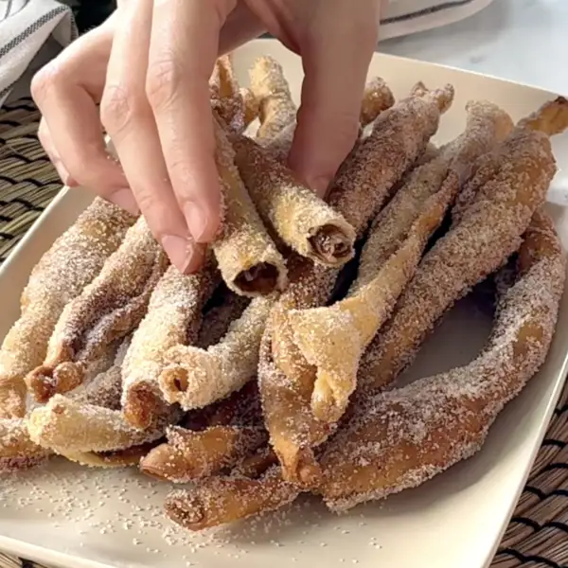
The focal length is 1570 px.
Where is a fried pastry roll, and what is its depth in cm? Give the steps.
Position in the image: (318, 281)
Edge pixels: (284, 477), (415, 88)
Size in the image = sqrt((415 - 284)^2 + (477 - 88)^2) = 410 px
Real size ≈ 12.5 cm
Depth = focal length * real size / size in the image = 1570 * 12.5 / 410 = 47.9 cm
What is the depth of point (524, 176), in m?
0.53
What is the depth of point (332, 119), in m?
0.52
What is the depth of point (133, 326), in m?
0.49
